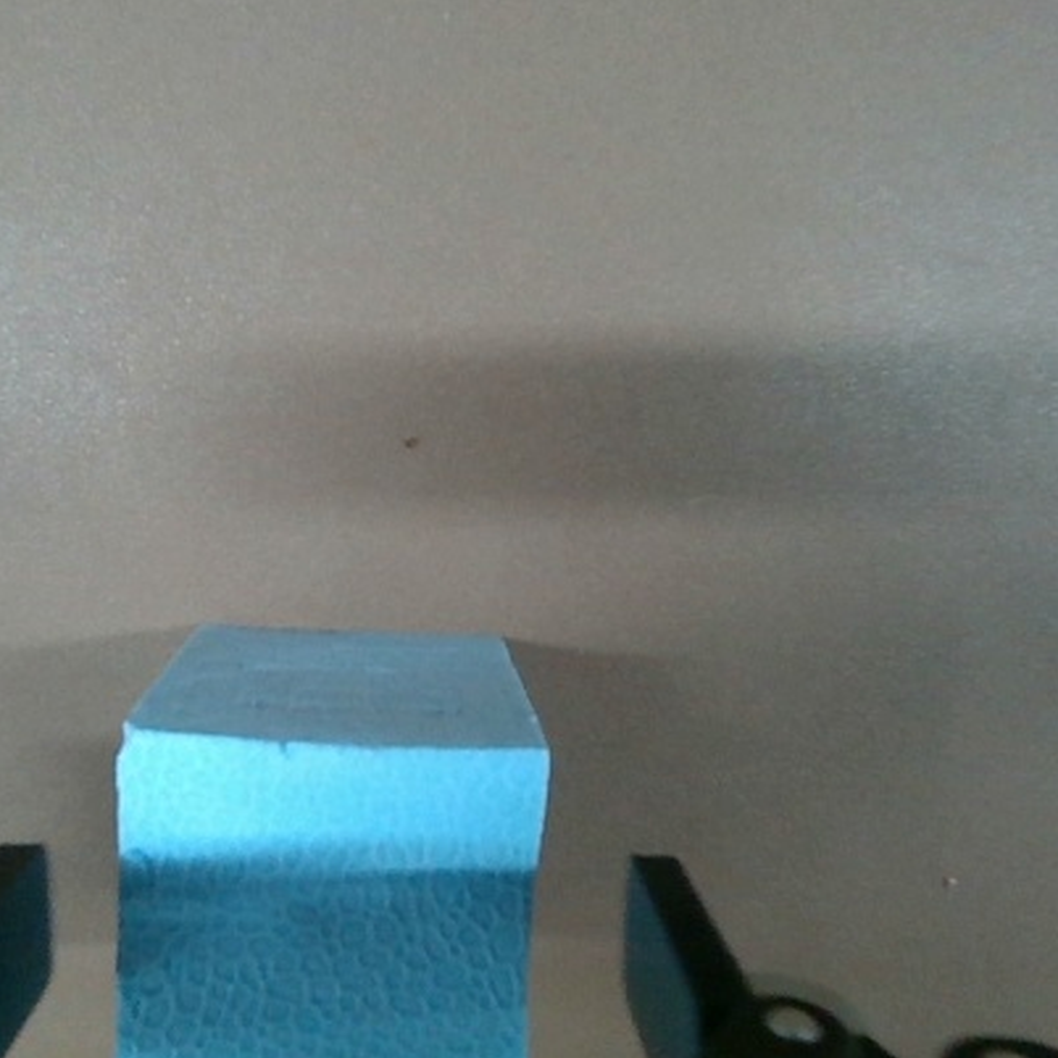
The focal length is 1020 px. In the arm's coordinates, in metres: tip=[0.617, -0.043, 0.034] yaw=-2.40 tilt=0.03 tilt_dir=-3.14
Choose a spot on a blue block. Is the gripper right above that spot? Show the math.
Blue block: at (335, 904)
Spot straight below the gripper: (338, 918)
Offset right in the image ≈ 0.001 m
Offset up in the image ≈ 0.014 m
Image right, in the arm's axes = (cos(yaw), sin(yaw)) = (cos(-2.40), sin(-2.40)) = (-0.737, -0.675)
Image up, in the arm's axes = (-sin(yaw), cos(yaw)) = (0.675, -0.737)
Move = offset right · image right + offset up · image up = 0.001 · (-0.737, -0.675) + 0.014 · (0.675, -0.737) = (0.009, -0.011) m
New position = tip + move = (0.617, -0.043) + (0.009, -0.011) = (0.626, -0.054) m
Distance to move = √(0.009² + (-0.011)²) = 0.014 m
Lined up (within 0.02 m)? 0.014 < 0.02, so yes
